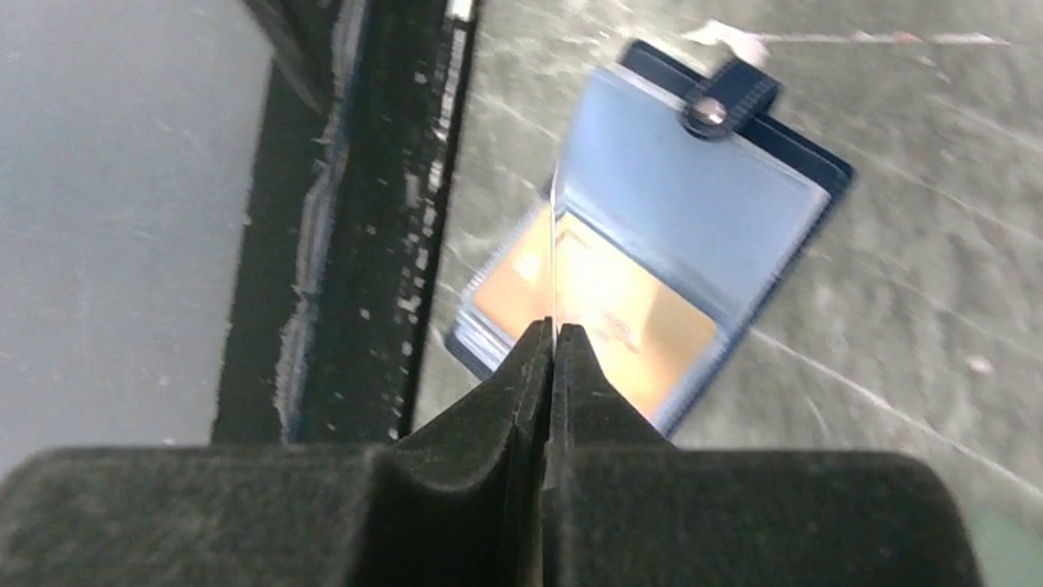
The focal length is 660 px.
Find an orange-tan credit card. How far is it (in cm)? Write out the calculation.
Pixel: (651, 331)
Opposite edges: (510, 252), (679, 379)
Apparent size = √((679 − 510)² + (379 − 252)²) = 211 px
Actual size ≈ 8.5 cm
Distance = focal length × actual size ÷ apparent size = 660 × 8.5 ÷ 211 = 26.6 cm
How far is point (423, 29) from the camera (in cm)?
32.6
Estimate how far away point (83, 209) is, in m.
0.407
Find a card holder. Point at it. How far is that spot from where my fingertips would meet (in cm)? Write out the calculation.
Where the fingertips would meet: at (555, 339), depth ≈ 14.9 cm
Card holder: at (700, 191), depth ≈ 23.9 cm
Forward = object depth − fingertip depth = 23.9 − 14.9 = 9.0 cm
Right of the fingertips ≈ 4.9 cm
Down from the fingertips ≈ -4.2 cm
Distance = √(forward² + right² + down²) = √(9.0² + 4.9² + (-4.2)²) = 11.1 cm
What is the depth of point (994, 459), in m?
0.224
